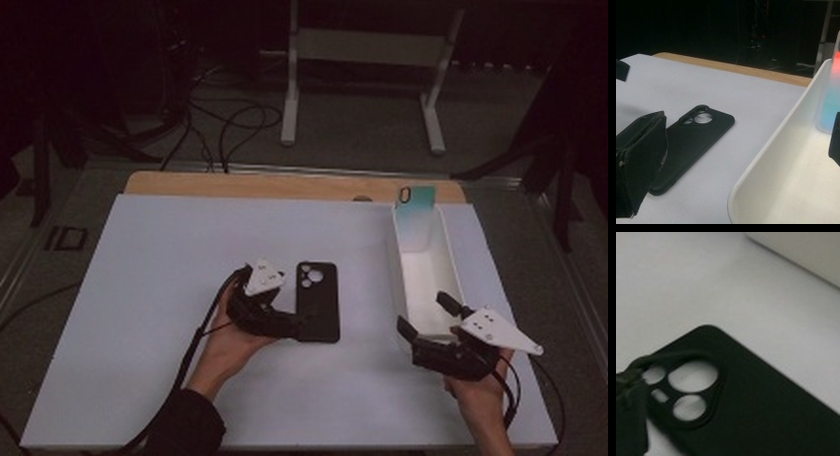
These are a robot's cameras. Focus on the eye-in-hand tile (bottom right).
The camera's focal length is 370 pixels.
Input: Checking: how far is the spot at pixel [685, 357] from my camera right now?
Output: 23.0cm
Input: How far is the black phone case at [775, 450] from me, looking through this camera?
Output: 18.5cm
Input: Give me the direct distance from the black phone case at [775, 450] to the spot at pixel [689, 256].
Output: 20.7cm
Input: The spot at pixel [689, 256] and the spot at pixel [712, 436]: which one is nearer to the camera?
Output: the spot at pixel [712, 436]
